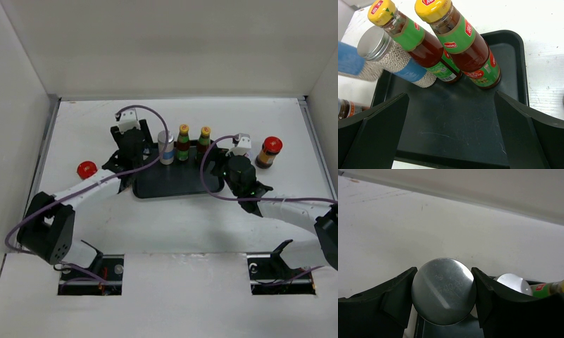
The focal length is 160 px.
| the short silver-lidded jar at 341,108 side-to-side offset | 23 centimetres left. |
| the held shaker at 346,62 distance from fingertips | 22 centimetres. |
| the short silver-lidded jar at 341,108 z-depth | 32 centimetres. |
